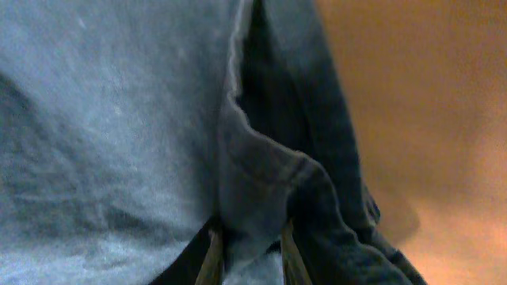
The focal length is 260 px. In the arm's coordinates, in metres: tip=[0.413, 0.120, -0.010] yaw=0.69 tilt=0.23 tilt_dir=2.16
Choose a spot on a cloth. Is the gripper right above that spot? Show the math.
Cloth: at (175, 122)
Where the gripper would land: (250, 235)
Gap right in the image ≈ -0.028 m
Gap up in the image ≈ 0.041 m
Image right, in the arm's axes = (cos(yaw), sin(yaw)) = (cos(0.69), sin(0.69)) = (0.771, 0.637)
Image up, in the arm's axes = (-sin(yaw), cos(yaw)) = (-0.637, 0.771)
Move = gap right × image right + gap up × image up = -0.028 × (0.771, 0.637) + 0.041 × (-0.637, 0.771) = (-0.048, 0.014) m
Target = tip + move = (0.413, 0.120) + (-0.048, 0.014) = (0.365, 0.134) m
Distance to move = √((-0.048)² + 0.014²) = 0.050 m
Lined up (within 0.02 m)? 0.050 ≥ 0.02, so no
